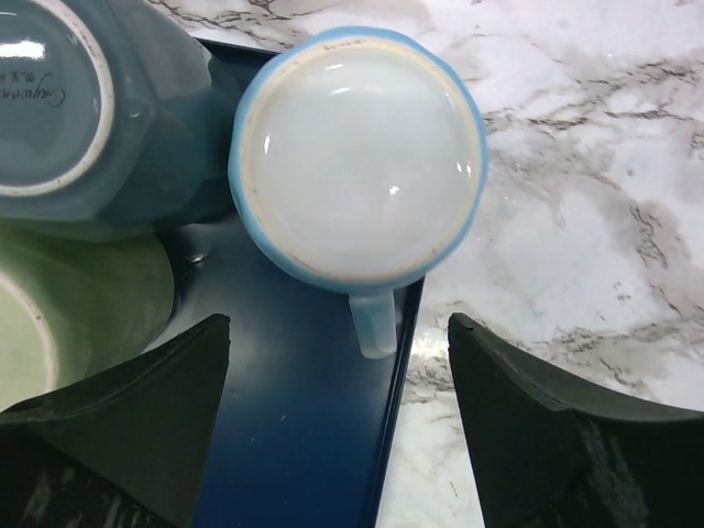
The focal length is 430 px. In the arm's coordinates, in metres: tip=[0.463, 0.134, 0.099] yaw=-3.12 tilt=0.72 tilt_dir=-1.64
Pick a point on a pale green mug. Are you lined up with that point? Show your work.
Pale green mug: at (84, 305)
Where the gripper would land if lowered straight down: (332, 281)
Error right in the picture ≈ -0.084 m
Error up in the picture ≈ 0.009 m, after correcting for the viewing angle (in raw pixels, the point is below the landing spot)
Picture right, in the arm's axes = (cos(yaw), sin(yaw)) = (cos(-3.12), sin(-3.12)) = (-1.000, -0.022)
Picture up, in the arm's axes = (-sin(yaw), cos(yaw)) = (0.022, -1.000)
Move = error right * picture right + error up * picture up = -0.084 * (-1.000, -0.022) + 0.009 * (0.022, -1.000) = (0.084, -0.007) m
Target = tip + move = (0.463, 0.134) + (0.084, -0.007) = (0.547, 0.127) m
Distance to move = sqrt(0.084^2 + (-0.007)^2) = 0.084 m
Lined up (within 0.02 m)? 0.084 >= 0.02, so no
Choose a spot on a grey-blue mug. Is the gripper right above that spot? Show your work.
Grey-blue mug: at (118, 107)
Where the gripper would land if lowered straight down: (332, 281)
Error right in the picture ≈ -0.051 m
Error up in the picture ≈ 0.064 m
Picture right, in the arm's axes = (cos(yaw), sin(yaw)) = (cos(-3.12), sin(-3.12)) = (-1.000, -0.022)
Picture up, in the arm's axes = (-sin(yaw), cos(yaw)) = (0.022, -1.000)
Move = error right * picture right + error up * picture up = -0.051 * (-1.000, -0.022) + 0.064 * (0.022, -1.000) = (0.052, -0.063) m
Target = tip + move = (0.463, 0.134) + (0.052, -0.063) = (0.515, 0.071) m
Distance to move = sqrt(0.052^2 + (-0.063)^2) = 0.082 m
Lined up (within 0.02 m)? 0.082 >= 0.02, so no
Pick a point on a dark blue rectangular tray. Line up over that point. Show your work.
Dark blue rectangular tray: at (301, 446)
Where the gripper would land if lowered straight down: (332, 281)
Error right in the picture ≈ -0.019 m
Error up in the picture ≈ -0.095 m
Picture right, in the arm's axes = (cos(yaw), sin(yaw)) = (cos(-3.12), sin(-3.12)) = (-1.000, -0.022)
Picture up, in the arm's axes = (-sin(yaw), cos(yaw)) = (0.022, -1.000)
Move = error right * picture right + error up * picture up = -0.019 * (-1.000, -0.022) + (-0.095) * (0.022, -1.000) = (0.017, 0.095) m
Target = tip + move = (0.463, 0.134) + (0.017, 0.095) = (0.480, 0.229) m
Distance to move = sqrt(0.017^2 + 0.095^2) = 0.097 m
Lined up to begin with (within 0.02 m)? 0.097 >= 0.02, so no
